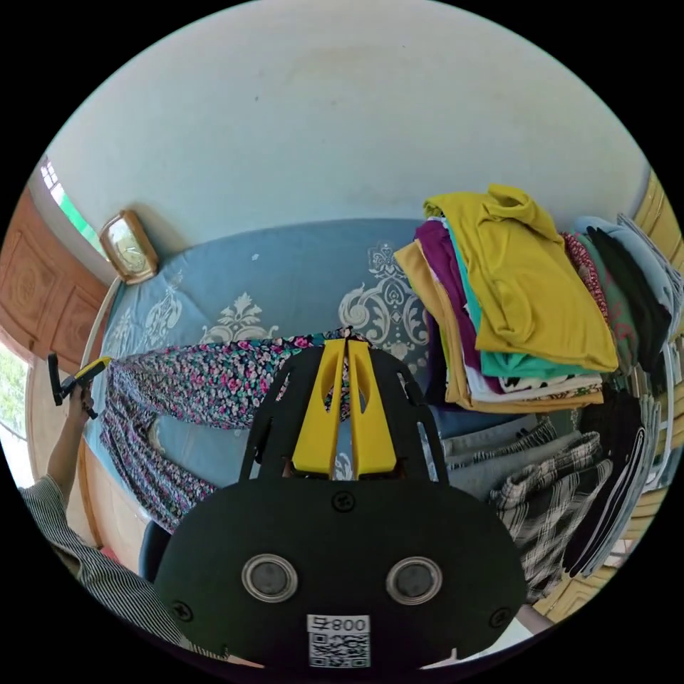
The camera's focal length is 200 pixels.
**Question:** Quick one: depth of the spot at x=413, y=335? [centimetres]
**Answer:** 31.1 centimetres

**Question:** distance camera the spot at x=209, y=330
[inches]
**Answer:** 14.9 inches

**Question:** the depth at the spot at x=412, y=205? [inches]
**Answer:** 15.3 inches

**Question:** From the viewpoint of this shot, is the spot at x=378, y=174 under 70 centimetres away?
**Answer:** yes

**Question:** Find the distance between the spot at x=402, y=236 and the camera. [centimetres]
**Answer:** 39.6 centimetres

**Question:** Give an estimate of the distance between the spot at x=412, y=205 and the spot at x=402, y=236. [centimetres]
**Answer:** 9.4 centimetres

